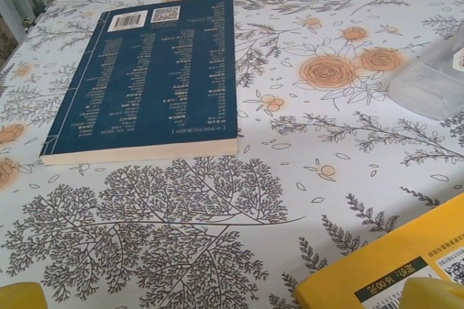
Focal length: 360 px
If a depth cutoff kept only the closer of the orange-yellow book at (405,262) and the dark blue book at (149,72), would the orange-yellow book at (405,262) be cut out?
no
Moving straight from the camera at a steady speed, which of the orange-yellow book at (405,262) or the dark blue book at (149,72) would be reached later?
the dark blue book
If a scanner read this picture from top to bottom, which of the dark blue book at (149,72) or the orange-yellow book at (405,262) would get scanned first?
the dark blue book
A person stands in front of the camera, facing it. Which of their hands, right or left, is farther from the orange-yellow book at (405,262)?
right
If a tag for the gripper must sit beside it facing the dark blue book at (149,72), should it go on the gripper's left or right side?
left
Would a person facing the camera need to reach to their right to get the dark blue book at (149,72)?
yes
